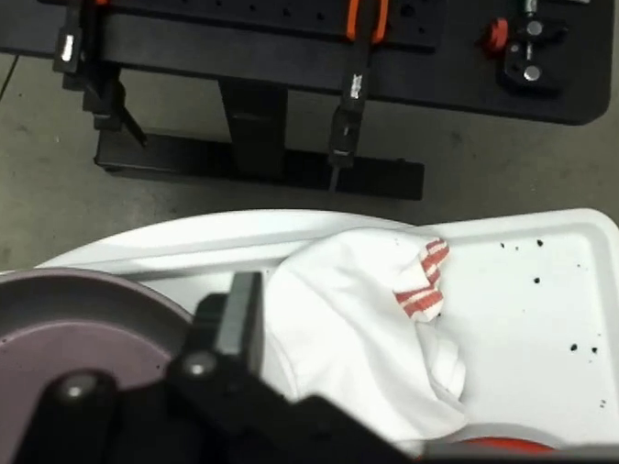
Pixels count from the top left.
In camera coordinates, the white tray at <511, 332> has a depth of 0.556 m.
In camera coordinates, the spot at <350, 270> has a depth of 0.524 m.
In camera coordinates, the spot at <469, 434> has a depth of 0.537 m.
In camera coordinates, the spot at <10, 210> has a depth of 1.379 m.
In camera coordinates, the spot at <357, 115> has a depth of 0.476 m.
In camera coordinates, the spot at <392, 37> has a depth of 0.503 m.
